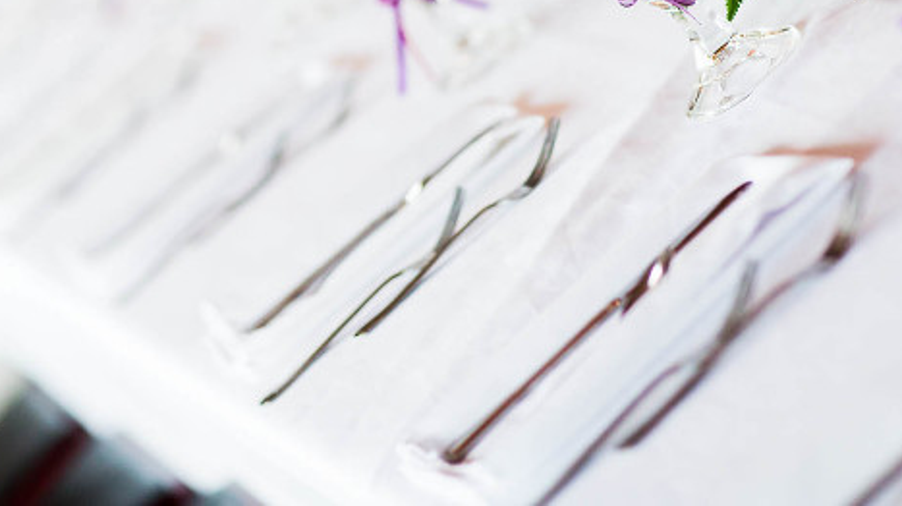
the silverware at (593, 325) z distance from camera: 37.1 inches
